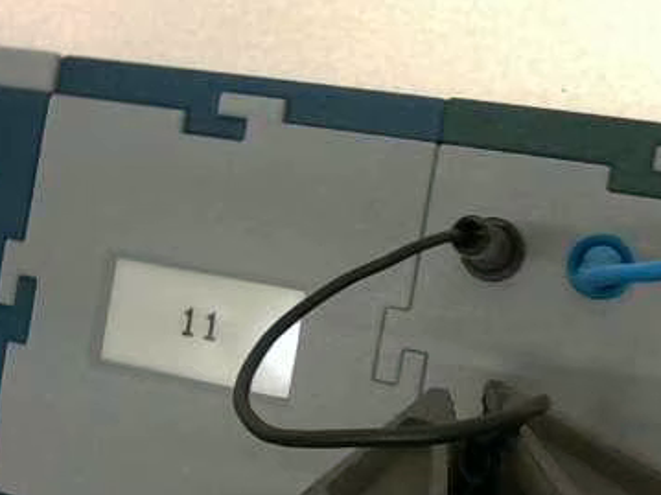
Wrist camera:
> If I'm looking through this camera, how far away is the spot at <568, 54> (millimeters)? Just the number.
254
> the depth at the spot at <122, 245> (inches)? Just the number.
7.8
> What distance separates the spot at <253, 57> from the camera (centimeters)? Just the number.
29.0
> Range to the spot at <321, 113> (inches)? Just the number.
7.3
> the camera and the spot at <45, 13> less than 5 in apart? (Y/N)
N
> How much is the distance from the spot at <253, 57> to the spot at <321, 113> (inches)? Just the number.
4.5
